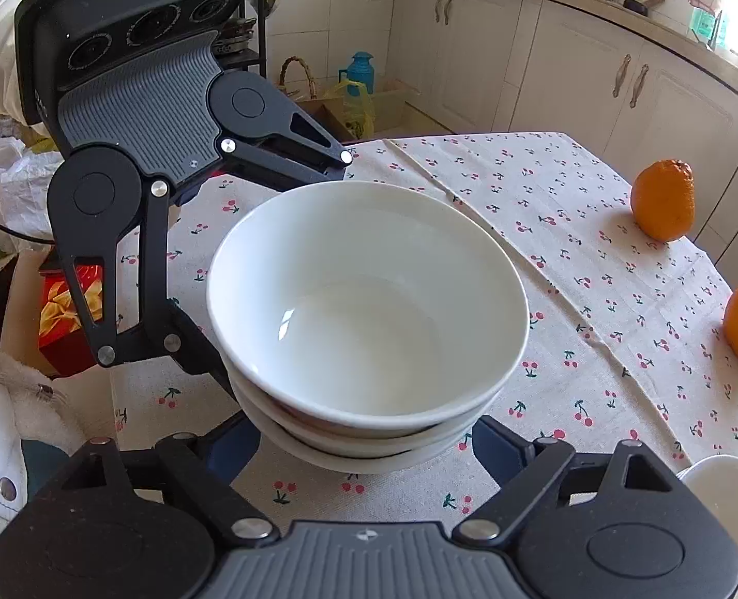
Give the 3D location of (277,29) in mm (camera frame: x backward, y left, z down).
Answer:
(-1341, 389, -1183)

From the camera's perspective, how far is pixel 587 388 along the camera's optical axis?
0.209 metres

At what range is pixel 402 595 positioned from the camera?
0.038 m

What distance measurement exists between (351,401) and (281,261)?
0.056m

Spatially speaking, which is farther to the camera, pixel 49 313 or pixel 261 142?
pixel 49 313

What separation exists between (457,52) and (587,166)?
1172mm

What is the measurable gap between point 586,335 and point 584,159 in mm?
325

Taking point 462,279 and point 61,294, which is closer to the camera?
point 462,279

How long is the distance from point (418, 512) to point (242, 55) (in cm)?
152.8

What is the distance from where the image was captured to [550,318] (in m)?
0.244

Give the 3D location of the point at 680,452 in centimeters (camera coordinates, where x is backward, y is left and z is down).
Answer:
(-17.9, -20.9, 9.7)

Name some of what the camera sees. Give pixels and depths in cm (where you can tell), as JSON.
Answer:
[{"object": "wicker basket", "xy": [297, 77]}, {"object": "blue jug", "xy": [358, 72], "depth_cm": 146.4}]

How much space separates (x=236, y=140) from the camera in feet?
0.523

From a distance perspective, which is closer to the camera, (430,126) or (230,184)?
(230,184)

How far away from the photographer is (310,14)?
134.6 centimetres

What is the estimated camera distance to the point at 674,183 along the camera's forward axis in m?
0.289

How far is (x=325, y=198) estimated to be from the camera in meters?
0.143

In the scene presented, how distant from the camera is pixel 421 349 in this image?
14.4 cm
